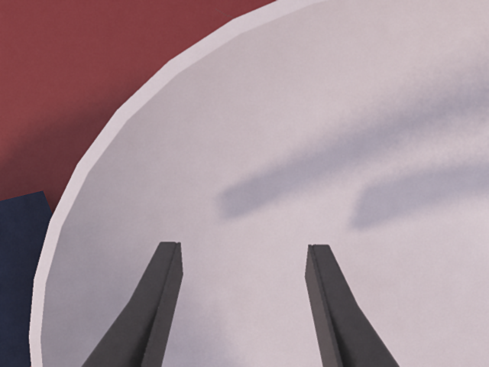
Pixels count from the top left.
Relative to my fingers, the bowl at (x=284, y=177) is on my right.
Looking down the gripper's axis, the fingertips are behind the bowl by 1.9 cm.
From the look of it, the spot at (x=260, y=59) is 7.9 cm from the camera.
